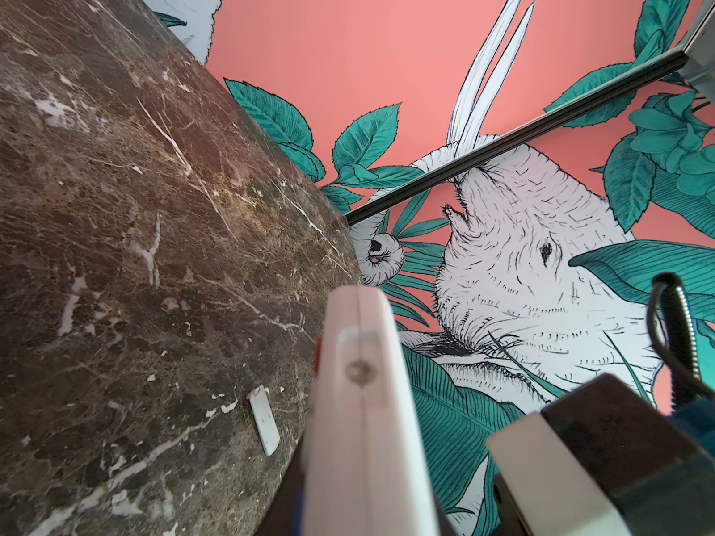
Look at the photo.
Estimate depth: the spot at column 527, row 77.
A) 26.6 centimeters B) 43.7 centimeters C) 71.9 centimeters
C)

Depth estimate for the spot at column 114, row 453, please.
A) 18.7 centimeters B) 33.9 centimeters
A)

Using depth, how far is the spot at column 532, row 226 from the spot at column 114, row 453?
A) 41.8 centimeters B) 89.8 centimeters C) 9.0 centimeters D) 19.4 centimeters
B)

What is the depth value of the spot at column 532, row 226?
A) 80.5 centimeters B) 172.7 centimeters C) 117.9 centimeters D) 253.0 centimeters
A)

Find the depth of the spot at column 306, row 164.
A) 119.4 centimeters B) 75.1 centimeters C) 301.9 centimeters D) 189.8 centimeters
B)

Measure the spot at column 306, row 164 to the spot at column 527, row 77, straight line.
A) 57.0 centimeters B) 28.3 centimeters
A)

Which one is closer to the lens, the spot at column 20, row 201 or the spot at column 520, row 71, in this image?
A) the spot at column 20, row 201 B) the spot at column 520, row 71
A)

